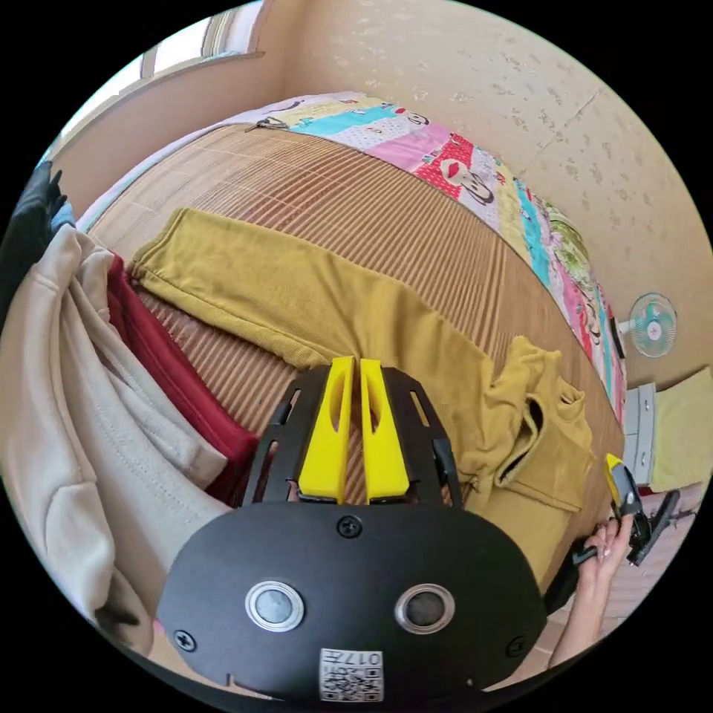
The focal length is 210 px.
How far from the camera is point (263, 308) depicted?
188 millimetres

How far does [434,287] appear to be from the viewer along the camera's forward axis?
27.1 cm

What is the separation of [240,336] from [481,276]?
1.224 ft

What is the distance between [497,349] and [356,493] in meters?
0.281

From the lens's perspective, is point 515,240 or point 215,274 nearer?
point 215,274

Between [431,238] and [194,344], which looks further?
[431,238]

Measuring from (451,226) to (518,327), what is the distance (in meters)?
0.224

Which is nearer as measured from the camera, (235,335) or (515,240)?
(235,335)

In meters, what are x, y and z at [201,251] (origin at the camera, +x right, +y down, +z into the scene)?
(-0.197, -0.137, 0.190)

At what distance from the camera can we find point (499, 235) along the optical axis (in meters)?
0.371

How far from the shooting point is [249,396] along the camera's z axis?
183 mm

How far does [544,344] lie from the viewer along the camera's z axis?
0.339m

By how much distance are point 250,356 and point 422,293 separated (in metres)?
0.223

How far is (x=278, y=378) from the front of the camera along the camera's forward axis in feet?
0.640

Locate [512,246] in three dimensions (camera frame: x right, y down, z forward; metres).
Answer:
(0.364, -0.279, 0.379)

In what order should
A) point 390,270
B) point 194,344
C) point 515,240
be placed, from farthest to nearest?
1. point 515,240
2. point 390,270
3. point 194,344

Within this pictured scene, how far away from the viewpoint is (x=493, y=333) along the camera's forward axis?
0.947 feet

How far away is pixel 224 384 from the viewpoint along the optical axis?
17.9 cm

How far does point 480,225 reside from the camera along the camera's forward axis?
1.167ft

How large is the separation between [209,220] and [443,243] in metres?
0.360

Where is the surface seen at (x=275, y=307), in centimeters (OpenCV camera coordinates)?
(-8.4, -5.4, 18.9)

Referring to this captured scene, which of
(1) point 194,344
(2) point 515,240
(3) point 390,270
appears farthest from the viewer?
(2) point 515,240

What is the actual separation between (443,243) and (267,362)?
1.055 ft
